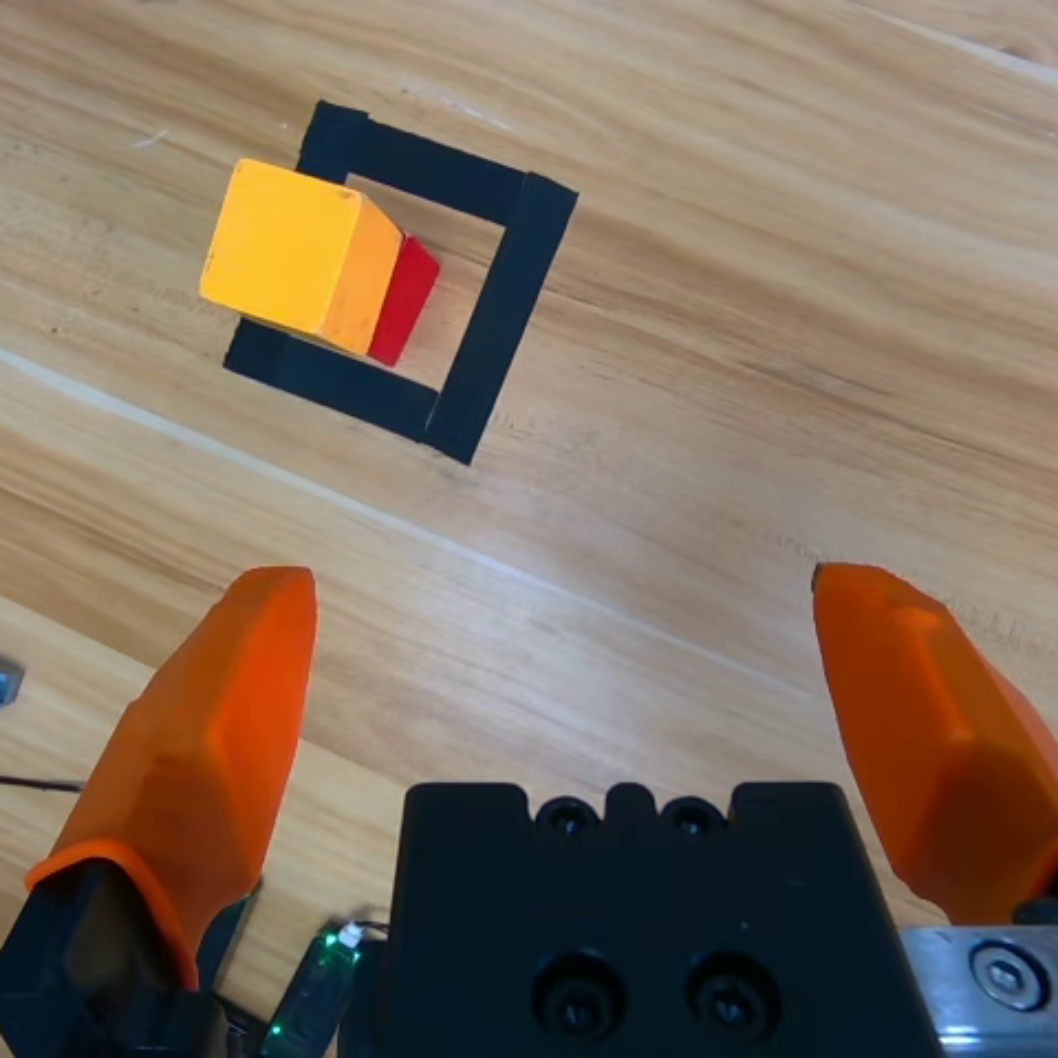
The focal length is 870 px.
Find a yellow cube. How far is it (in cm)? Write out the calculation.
Pixel: (303, 252)
Edges: (217, 228), (388, 282)
Apparent size = sqrt((388 - 217)^2 + (282 - 228)^2) = 179 px
Physical size ≈ 4.9 cm
Distance = focal length * physical size / apparent size = 870 * 4.9 / 179 = 23.8 cm
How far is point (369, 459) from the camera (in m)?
0.317
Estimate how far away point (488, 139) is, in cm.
30.4
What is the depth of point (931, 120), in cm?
28.1
